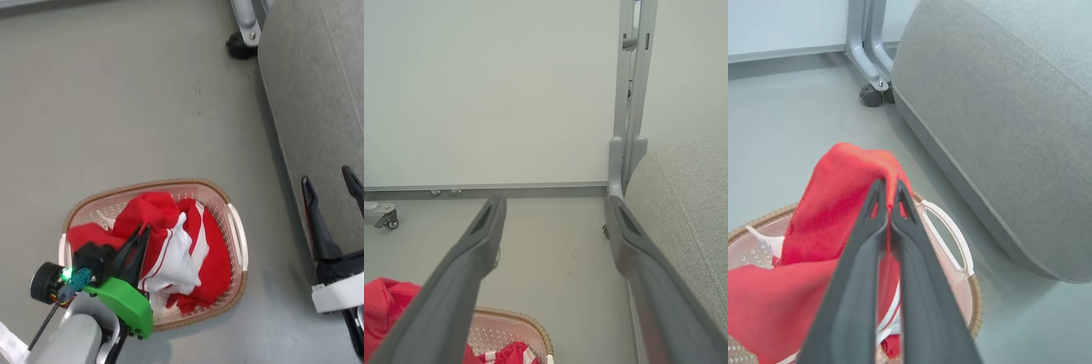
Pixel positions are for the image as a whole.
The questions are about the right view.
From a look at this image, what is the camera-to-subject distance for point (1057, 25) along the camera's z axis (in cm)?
36.1

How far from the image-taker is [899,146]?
0.624 m

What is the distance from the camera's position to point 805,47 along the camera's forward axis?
61.8 centimetres

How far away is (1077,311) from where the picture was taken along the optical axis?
0.518m

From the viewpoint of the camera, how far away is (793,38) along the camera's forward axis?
0.583 metres

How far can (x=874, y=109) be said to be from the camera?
2.205 feet

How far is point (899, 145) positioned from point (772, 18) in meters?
0.421

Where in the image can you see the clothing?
(820,202)

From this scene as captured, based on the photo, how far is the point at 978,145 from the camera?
419mm

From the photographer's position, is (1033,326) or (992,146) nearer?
(992,146)

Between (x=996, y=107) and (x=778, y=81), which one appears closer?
(x=996, y=107)

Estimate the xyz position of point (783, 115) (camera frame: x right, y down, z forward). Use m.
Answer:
(-0.307, -0.162, 0.569)

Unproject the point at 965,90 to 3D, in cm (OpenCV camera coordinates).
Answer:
(9.0, -14.9, 41.0)

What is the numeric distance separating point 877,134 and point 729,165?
0.340 metres

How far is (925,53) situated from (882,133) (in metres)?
0.229

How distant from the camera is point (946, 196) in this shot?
58.2 centimetres

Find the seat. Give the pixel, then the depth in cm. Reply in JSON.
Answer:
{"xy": [1037, 126], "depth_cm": 34.2}

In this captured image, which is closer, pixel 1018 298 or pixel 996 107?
pixel 996 107

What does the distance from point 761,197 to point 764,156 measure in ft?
0.328
